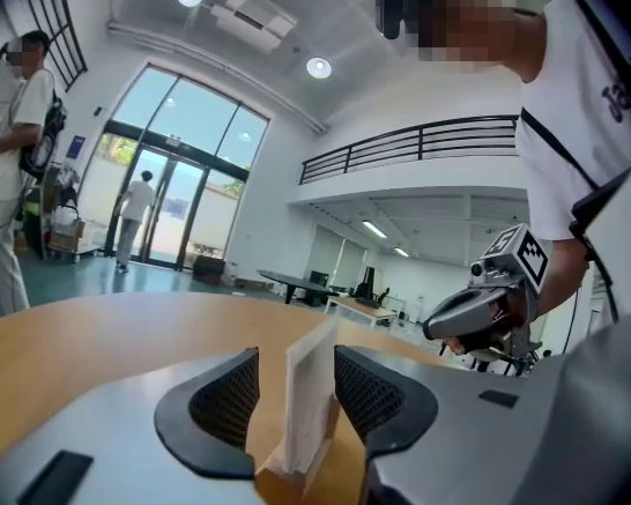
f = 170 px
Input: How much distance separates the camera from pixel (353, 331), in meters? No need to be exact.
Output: ~0.5 m
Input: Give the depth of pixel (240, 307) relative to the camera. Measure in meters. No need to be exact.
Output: ~0.4 m
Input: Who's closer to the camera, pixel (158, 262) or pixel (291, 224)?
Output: Pixel (158, 262)
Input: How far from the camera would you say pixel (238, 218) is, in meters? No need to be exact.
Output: ~3.3 m
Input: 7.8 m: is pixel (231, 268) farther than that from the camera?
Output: Nope
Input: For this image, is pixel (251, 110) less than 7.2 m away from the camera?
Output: Yep
